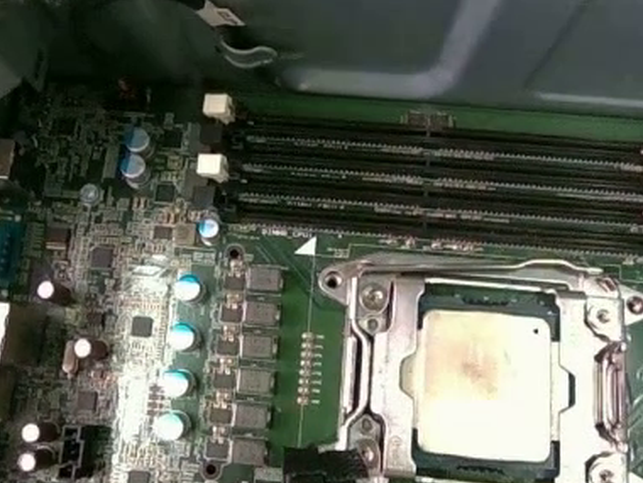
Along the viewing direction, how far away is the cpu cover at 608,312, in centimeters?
Around 20.7 centimeters.
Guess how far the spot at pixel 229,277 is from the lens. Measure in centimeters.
Around 21.2 centimeters.
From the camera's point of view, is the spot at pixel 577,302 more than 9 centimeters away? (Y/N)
Y.
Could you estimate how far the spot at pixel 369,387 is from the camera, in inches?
Around 7.9 inches.
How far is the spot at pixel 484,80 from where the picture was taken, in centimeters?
Around 21.3 centimeters.
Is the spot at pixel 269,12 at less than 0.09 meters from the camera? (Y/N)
N.
